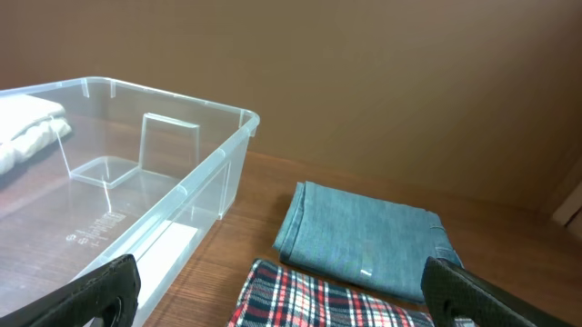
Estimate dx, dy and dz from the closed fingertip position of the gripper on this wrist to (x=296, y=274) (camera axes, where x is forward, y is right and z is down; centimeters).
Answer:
(21.1, 0.8, 8.2)

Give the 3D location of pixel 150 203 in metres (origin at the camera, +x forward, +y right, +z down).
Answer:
(0.411, -0.193, 0.057)

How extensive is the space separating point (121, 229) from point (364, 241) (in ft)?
0.981

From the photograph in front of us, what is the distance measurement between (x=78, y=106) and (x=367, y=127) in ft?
1.606

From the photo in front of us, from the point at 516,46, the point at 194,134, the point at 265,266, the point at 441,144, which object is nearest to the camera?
the point at 265,266

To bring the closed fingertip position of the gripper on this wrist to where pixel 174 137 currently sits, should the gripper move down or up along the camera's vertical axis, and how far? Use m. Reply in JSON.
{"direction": "up", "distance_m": 0.073}

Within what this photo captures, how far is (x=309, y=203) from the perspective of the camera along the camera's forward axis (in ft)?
1.372

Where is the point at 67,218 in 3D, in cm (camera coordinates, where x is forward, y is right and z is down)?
(35.7, -26.9, 6.9)

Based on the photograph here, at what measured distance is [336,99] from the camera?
22.46 inches

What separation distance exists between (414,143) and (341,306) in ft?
1.349

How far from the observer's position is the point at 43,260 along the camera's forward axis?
0.298 metres

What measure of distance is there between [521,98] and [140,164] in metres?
0.676

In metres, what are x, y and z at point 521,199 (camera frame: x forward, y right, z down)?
(0.614, 0.490, 0.078)

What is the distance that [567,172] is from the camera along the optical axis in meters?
0.576

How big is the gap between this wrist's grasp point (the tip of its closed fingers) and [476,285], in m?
0.052

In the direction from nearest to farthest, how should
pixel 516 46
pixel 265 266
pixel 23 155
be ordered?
pixel 265 266, pixel 23 155, pixel 516 46

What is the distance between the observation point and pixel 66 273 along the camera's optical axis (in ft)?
0.946

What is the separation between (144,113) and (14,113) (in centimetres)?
15.0

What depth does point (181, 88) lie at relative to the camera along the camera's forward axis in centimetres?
59.8

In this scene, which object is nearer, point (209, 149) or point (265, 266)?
point (265, 266)

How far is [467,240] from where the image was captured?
1.566 ft

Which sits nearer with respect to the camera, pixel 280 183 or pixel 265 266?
pixel 265 266

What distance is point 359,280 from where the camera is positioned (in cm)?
32.8

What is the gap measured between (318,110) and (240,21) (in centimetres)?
21.7

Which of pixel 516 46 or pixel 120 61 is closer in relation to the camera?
pixel 516 46

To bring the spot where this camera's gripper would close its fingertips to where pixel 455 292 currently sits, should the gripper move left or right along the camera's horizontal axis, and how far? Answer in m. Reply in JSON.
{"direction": "right", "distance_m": 0.045}

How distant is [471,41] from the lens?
498 mm
